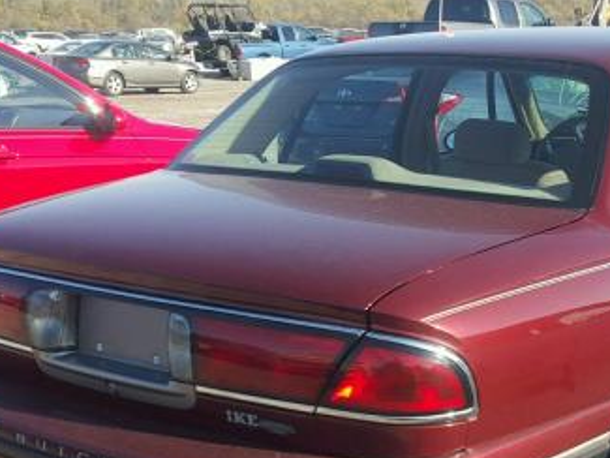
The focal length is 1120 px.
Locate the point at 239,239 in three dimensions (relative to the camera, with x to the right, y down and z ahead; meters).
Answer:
(-0.16, 0.03, 2.69)

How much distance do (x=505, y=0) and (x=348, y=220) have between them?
22249 mm

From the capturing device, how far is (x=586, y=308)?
2563mm

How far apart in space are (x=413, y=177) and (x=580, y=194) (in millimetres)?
529

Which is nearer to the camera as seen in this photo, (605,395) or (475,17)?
(605,395)

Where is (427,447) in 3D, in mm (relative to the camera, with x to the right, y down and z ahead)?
(255, 459, 2313)

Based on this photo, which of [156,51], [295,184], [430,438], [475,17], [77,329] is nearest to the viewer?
[430,438]

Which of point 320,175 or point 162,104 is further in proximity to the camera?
point 162,104

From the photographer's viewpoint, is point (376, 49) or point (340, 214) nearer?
point (340, 214)

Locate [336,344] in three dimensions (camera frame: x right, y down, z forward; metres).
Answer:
(0.07, 0.24, 2.32)

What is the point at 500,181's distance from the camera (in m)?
3.13

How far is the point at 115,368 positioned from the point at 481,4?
2229 cm

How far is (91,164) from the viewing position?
6.18 m

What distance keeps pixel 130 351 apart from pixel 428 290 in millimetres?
735

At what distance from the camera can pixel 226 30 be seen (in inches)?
1568

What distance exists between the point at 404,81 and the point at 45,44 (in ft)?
140

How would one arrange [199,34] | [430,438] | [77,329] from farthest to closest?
[199,34]
[77,329]
[430,438]

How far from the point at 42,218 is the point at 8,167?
9.39 ft

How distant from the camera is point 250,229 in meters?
2.77

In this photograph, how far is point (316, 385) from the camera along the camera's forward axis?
92.0 inches

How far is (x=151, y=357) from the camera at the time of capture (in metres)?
2.58

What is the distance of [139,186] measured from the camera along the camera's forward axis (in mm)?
3386

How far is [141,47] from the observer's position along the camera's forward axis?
96.2 feet
